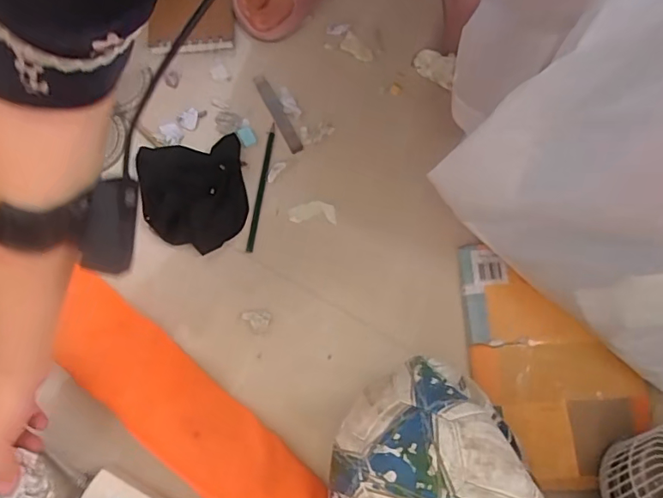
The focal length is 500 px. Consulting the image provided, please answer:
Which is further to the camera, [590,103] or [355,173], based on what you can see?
[355,173]

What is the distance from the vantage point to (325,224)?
0.589 meters

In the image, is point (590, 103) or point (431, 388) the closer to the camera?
point (590, 103)

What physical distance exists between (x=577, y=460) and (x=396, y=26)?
1.832 ft

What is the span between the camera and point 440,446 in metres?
0.358

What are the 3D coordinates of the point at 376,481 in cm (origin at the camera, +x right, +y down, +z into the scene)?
(3.3, 16.8, 36.6)

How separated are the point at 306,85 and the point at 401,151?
0.485 feet

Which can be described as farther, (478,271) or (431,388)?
(478,271)

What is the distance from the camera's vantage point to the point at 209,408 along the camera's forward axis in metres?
0.480

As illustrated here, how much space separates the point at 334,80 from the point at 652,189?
1.284 ft

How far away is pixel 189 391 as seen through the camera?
0.481 metres

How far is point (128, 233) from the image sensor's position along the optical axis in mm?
364

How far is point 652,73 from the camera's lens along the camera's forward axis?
1.016 ft

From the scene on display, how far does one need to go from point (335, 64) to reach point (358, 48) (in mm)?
37

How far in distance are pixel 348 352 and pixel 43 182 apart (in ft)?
1.129

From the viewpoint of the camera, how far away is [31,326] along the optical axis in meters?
0.384

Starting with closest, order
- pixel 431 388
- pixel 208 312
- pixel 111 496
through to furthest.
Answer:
pixel 431 388
pixel 111 496
pixel 208 312

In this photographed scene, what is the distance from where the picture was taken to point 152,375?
476 mm

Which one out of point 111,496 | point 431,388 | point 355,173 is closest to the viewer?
point 431,388

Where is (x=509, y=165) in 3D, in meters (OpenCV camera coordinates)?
(0.143, -0.067, 0.411)

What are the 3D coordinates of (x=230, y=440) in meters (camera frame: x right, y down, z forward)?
(-0.096, 0.181, 0.471)

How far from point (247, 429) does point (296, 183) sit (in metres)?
0.281

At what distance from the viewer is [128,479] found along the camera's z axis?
47.6 centimetres
